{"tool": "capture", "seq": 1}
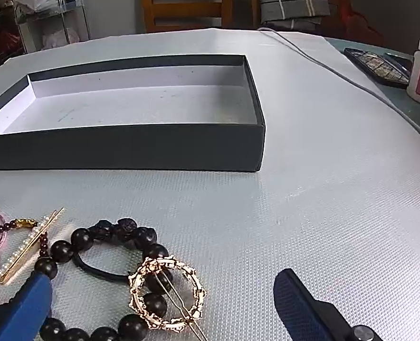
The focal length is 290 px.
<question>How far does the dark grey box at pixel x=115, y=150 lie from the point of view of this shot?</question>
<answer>211mm</answer>
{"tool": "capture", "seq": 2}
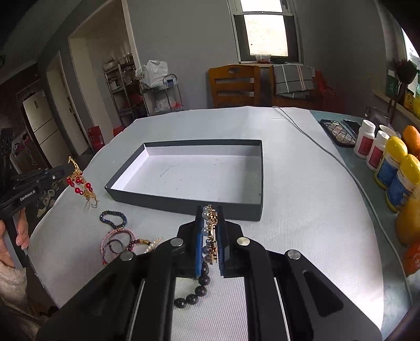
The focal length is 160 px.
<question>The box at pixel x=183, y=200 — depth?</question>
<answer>225mm</answer>
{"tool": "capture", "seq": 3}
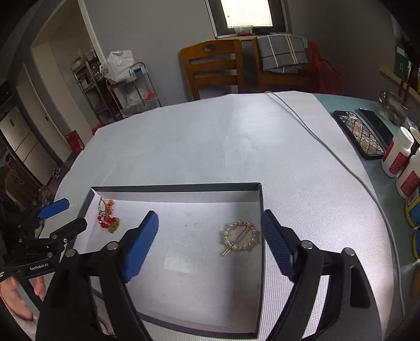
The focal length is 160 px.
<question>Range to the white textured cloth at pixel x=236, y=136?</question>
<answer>303mm</answer>
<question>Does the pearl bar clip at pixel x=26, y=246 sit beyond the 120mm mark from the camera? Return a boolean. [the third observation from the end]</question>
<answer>True</answer>
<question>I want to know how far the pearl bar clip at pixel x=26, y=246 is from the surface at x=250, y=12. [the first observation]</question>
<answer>1239mm</answer>
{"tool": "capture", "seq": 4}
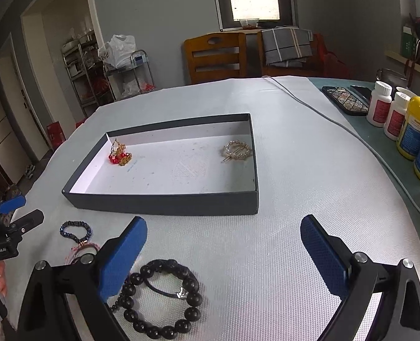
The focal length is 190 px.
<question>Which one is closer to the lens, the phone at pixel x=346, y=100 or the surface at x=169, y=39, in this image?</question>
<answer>The phone at pixel x=346, y=100</answer>
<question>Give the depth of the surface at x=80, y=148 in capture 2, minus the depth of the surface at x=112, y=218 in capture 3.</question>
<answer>2300mm</answer>
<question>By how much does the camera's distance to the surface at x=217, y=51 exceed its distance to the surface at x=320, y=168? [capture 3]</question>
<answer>602mm</answer>
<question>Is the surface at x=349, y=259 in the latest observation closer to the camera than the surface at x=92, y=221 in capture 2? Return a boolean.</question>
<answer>True</answer>
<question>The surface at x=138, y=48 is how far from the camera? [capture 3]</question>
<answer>835mm</answer>
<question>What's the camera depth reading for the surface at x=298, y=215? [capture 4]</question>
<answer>195mm</answer>
